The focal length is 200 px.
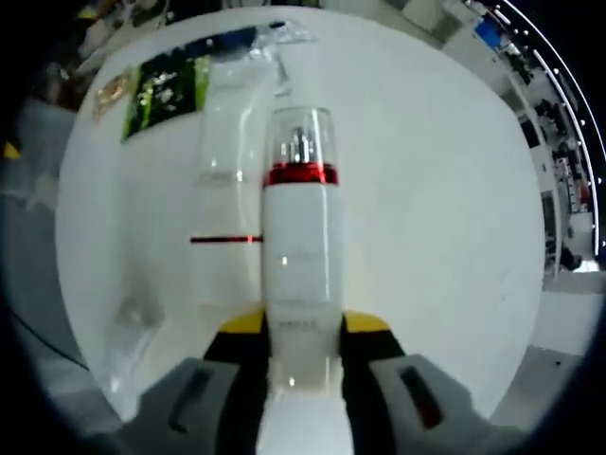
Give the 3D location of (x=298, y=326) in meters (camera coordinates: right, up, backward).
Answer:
(-0.002, -0.047, -0.085)

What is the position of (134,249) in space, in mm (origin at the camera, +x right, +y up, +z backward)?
(-123, -17, -106)

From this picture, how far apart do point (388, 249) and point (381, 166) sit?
0.215 ft

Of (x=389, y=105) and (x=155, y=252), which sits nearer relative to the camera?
(x=155, y=252)

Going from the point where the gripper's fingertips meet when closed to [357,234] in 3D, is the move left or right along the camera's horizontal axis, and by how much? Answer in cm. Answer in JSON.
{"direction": "right", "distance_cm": 2.7}

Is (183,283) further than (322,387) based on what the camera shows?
Yes

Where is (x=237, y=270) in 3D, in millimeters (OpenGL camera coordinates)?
(-42, -28, -119)

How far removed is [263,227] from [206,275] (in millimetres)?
58

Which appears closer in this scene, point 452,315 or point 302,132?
point 302,132

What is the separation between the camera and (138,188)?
0.109 metres

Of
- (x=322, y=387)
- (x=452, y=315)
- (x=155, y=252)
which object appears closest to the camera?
(x=322, y=387)

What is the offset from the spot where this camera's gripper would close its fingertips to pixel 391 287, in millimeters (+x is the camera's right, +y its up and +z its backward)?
(57, 8, -10)

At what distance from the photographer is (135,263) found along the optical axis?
10.5 centimetres

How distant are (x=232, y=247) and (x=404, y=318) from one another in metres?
0.146

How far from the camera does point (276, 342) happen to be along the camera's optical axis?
8.5cm

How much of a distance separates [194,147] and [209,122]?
0.074ft

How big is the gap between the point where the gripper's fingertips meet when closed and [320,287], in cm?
5.0

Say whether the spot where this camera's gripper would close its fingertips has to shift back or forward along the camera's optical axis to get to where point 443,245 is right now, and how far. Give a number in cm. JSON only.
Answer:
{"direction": "forward", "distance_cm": 2.4}

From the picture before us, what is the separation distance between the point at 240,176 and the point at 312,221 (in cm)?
6.5

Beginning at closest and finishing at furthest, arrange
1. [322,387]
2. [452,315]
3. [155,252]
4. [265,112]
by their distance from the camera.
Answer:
[322,387] < [155,252] < [265,112] < [452,315]

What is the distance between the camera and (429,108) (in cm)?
16.7

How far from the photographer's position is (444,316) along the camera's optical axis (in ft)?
0.485

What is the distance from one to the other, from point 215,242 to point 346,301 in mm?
97

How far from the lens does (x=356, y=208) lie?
0.137 m

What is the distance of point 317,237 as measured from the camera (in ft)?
0.287

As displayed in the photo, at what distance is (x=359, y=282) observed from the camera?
0.437 ft

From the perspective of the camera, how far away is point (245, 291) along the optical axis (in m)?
0.119
